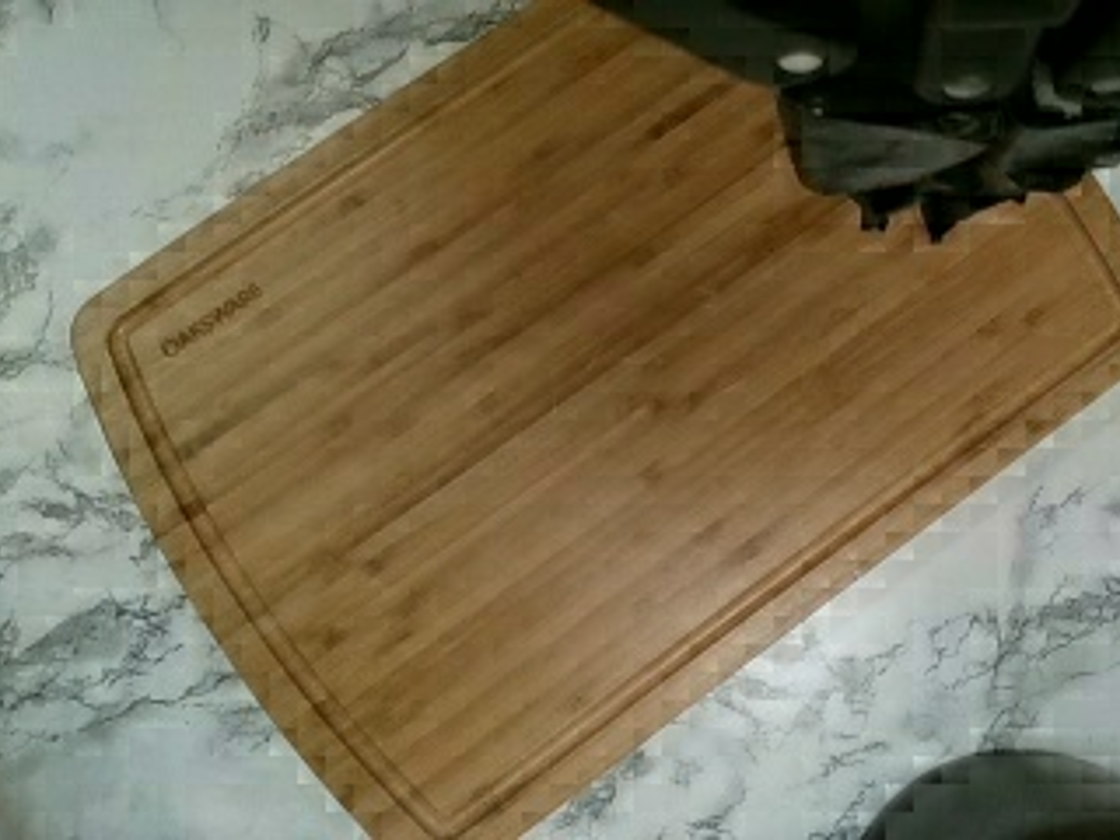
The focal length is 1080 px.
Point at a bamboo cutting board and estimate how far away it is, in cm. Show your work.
Pixel: (610, 421)
Opposite edges: (410, 85), (805, 612)
Apparent span = sqrt((805 - 410)**2 + (612 - 85)**2) = 659 px
Physical span ~ 29.2 cm
Depth = focal length * physical span / apparent span = 1080 * 29.2 / 659 = 47.9 cm
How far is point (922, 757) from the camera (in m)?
0.462
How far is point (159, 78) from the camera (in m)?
0.508
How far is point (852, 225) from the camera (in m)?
0.478
